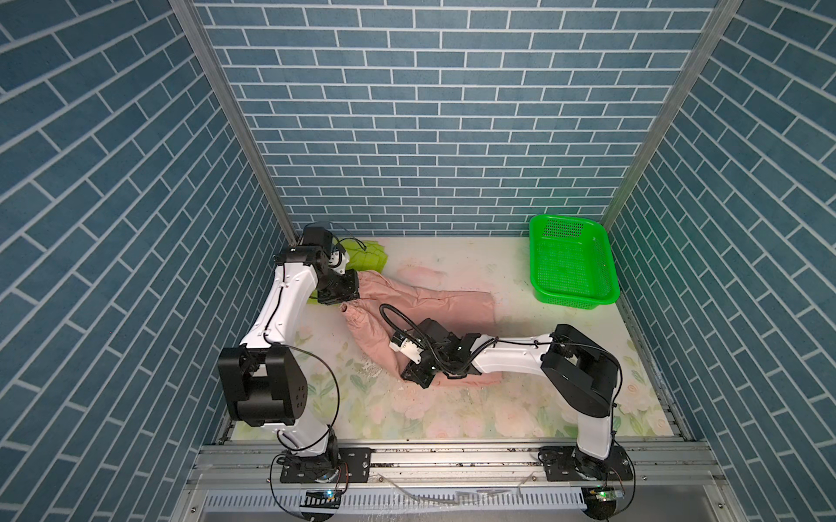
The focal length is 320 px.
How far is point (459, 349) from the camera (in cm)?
67.9
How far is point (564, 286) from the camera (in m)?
1.098
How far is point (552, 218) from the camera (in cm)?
119.8
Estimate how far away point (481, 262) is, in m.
1.173
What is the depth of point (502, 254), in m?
1.209
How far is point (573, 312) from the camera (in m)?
1.034
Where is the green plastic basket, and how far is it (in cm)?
(572, 259), 118.2 cm
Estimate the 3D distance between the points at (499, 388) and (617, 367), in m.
0.407
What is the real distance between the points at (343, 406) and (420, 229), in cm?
69.5
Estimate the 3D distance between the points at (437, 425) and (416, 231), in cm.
71.5
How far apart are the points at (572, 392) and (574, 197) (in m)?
0.833
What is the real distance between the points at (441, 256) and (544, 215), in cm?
41.6
